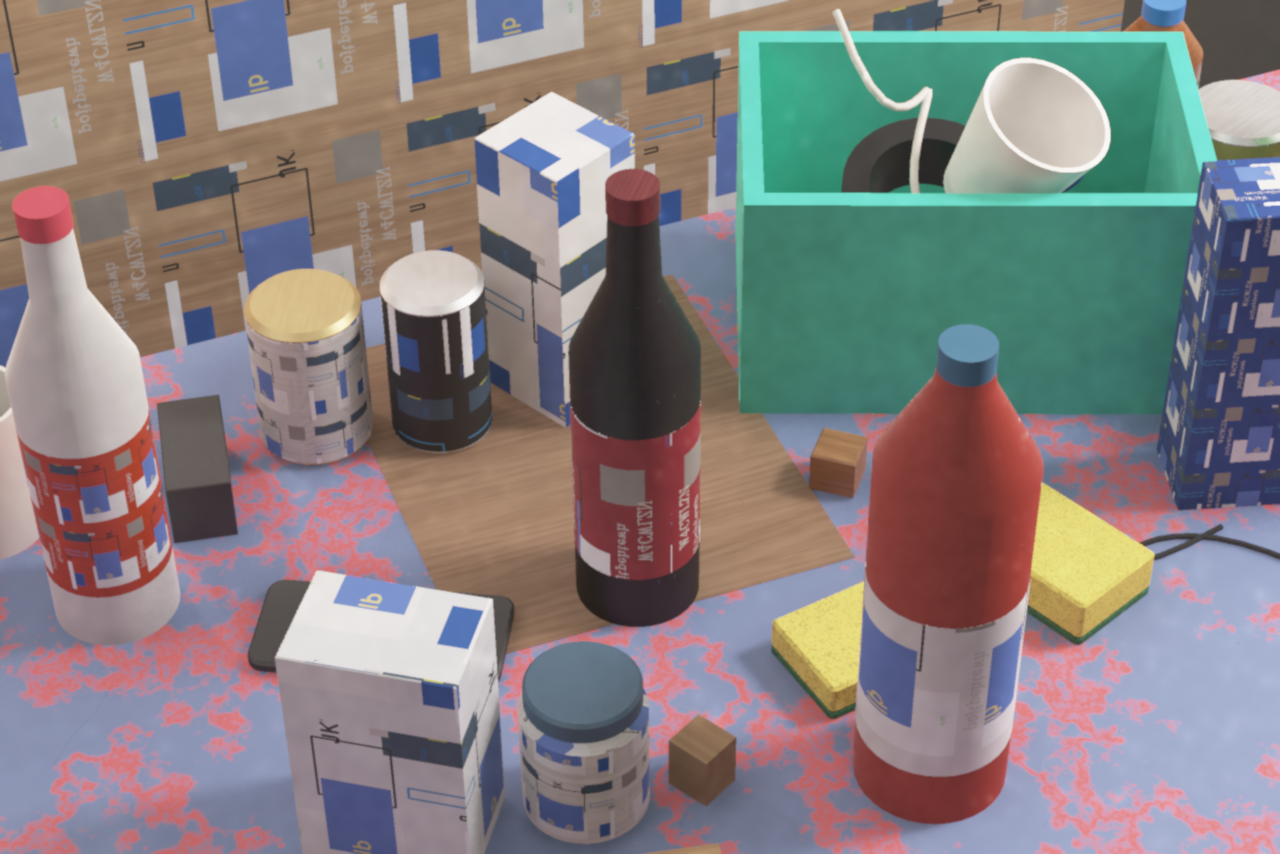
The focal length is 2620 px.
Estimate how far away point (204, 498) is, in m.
1.630
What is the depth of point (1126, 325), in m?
1.687
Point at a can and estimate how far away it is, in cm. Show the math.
Location: (437, 351)
Edge pixels: (430, 251), (442, 453)
Size in the image = sqrt((442 - 430)^2 + (453 - 251)^2) = 202 px
True size ≈ 13.3 cm
Distance from the camera = focal length * true size / size in the image = 2620 * 13.3 / 202 = 172.5 cm
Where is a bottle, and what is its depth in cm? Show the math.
Location: (945, 590)
Edge pixels: (865, 568), (1029, 579)
Size in the image = sqrt((1029 - 865)^2 + (579 - 568)^2) = 164 px
True size ≈ 8.5 cm
Distance from the camera = focal length * true size / size in the image = 2620 * 8.5 / 164 = 135.8 cm
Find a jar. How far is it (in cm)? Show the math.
Location: (584, 742)
Edge pixels: (520, 743), (648, 741)
Size in the image = sqrt((648 - 520)^2 + (743 - 741)^2) = 128 px
True size ≈ 7.0 cm
Distance from the camera = focal length * true size / size in the image = 2620 * 7.0 / 128 = 143.3 cm
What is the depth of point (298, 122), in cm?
214.4
